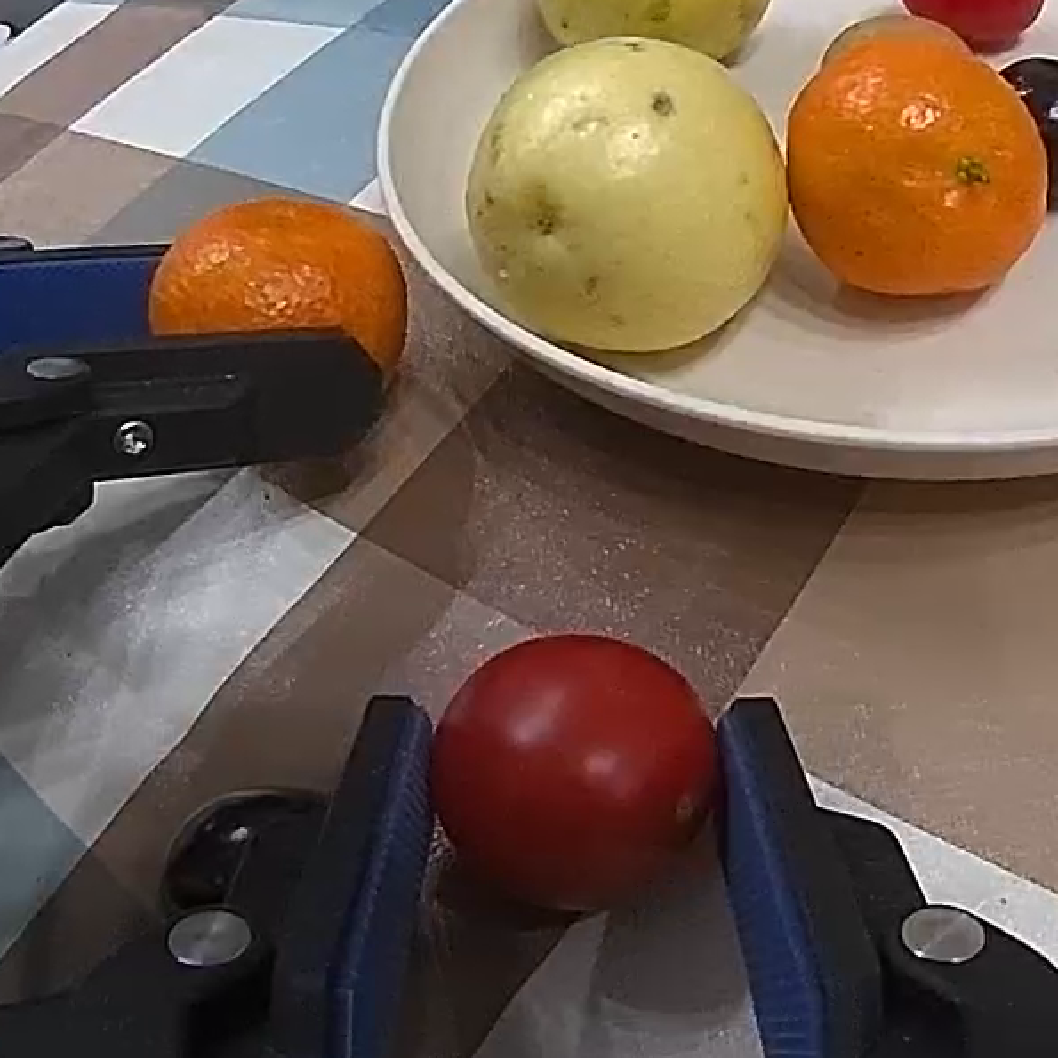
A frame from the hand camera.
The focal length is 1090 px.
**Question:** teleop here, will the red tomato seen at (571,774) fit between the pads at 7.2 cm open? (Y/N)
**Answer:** Y

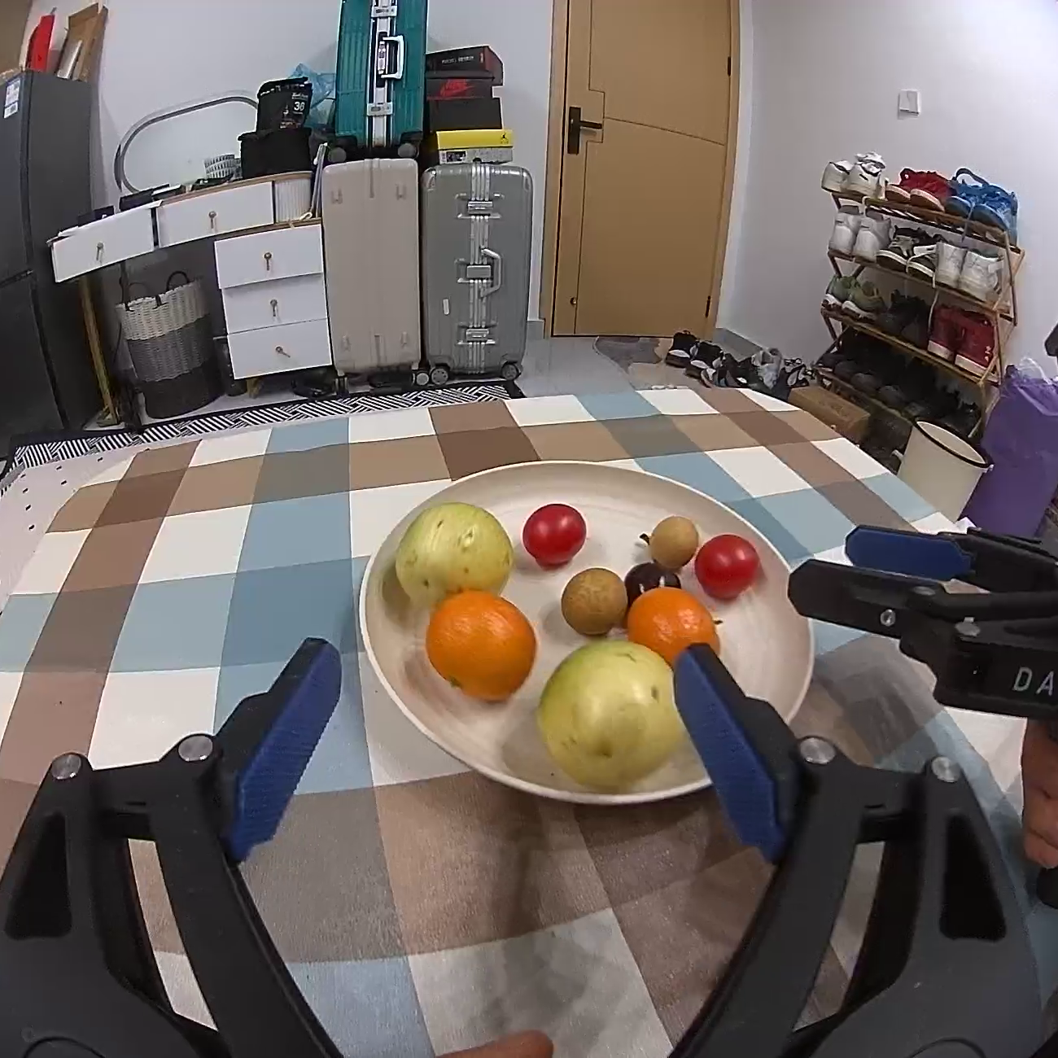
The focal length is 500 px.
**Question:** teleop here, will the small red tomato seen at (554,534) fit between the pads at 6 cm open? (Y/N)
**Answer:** Y

